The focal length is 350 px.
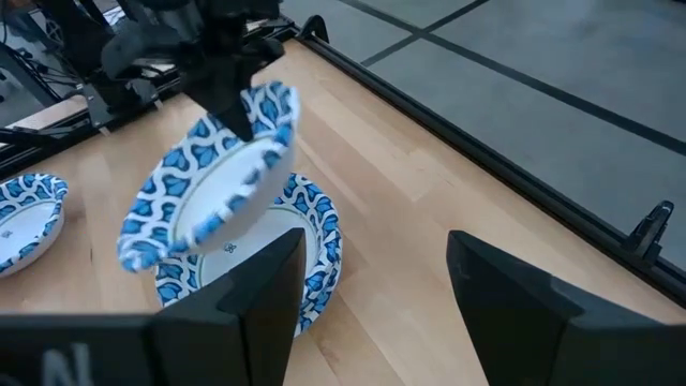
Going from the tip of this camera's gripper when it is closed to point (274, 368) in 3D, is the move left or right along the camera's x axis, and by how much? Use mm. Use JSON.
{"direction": "left", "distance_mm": 26}

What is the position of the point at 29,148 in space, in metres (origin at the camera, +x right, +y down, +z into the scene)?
(-0.571, -0.082, 0.633)

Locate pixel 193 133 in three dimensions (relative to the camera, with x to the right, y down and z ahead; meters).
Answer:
(-0.148, -0.060, 0.348)

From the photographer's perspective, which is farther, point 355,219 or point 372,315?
point 355,219

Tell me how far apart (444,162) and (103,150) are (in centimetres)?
58.7

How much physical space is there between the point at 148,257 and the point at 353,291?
0.20 metres

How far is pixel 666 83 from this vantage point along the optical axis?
5.683ft

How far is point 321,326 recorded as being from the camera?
35.4cm

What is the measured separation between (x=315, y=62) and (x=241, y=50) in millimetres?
371

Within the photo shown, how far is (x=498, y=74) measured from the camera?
202.1 centimetres

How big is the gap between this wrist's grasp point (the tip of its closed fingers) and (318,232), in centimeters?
24.3

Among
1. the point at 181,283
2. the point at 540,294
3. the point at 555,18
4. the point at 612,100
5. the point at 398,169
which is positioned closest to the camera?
the point at 540,294

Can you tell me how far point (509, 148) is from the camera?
1.64m

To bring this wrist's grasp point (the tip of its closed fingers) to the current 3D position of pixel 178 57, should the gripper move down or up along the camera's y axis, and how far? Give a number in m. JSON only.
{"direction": "up", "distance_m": 0.129}

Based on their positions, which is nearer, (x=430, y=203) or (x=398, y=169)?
(x=430, y=203)

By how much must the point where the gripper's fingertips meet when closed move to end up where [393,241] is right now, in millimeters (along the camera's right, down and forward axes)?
(49, 37, 294)

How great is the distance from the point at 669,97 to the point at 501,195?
1927 mm

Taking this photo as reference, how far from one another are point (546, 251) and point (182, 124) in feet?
1.96

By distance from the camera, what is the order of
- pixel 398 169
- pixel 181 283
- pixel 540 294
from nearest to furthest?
1. pixel 540 294
2. pixel 181 283
3. pixel 398 169

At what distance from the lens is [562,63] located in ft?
6.51

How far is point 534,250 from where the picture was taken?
0.37 metres

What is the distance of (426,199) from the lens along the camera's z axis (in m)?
0.43

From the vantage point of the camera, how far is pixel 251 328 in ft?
0.21

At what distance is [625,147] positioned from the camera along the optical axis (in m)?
1.53

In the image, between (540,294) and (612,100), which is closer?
(540,294)

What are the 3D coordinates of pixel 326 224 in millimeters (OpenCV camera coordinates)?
(-15, 30, 338)

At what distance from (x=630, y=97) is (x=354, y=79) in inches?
71.24
